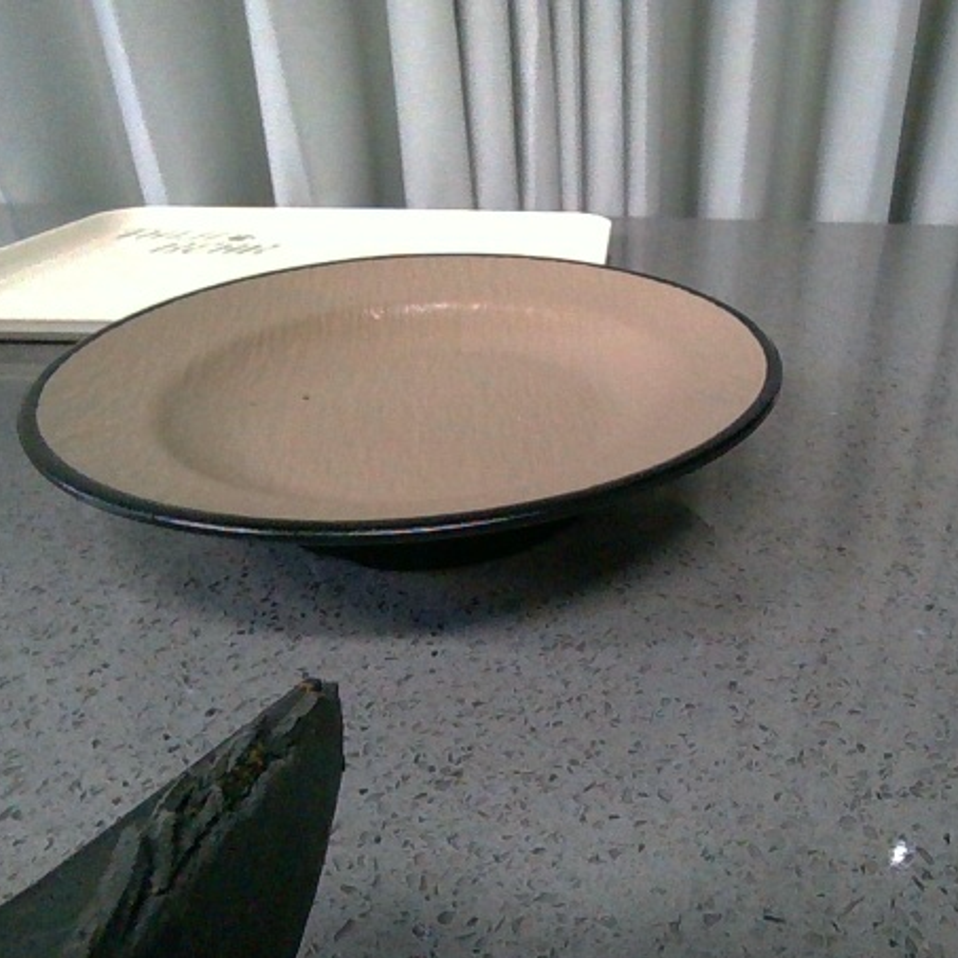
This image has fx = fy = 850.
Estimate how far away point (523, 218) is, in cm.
64.7
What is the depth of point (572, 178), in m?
0.679
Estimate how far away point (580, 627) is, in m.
0.225
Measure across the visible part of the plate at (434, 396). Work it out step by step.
True span ~ 21.0 cm
Opposite edges: (19, 424), (779, 376)
Span in pixels = sqrt((779 - 19)**2 + (424 - 376)**2) = 762 px
